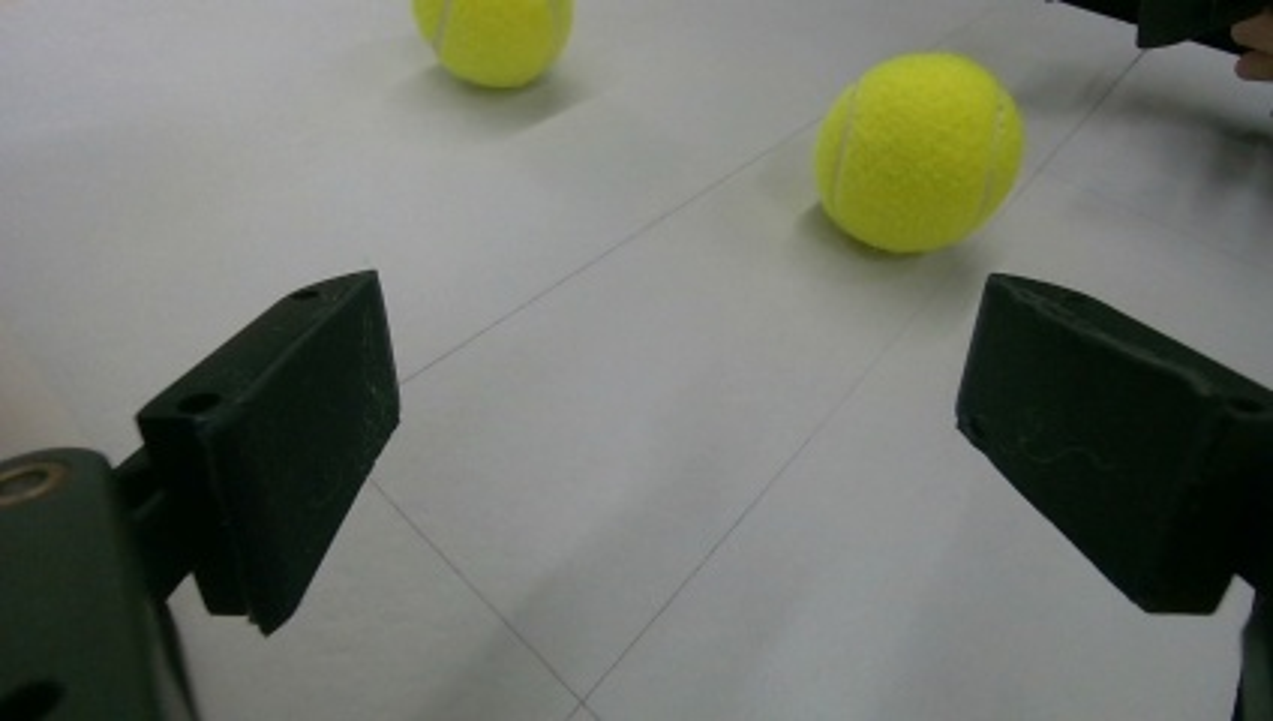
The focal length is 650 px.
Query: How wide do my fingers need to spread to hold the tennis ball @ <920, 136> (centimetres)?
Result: 6.4 cm
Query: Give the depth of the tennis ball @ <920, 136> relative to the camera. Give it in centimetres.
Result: 19.8 cm
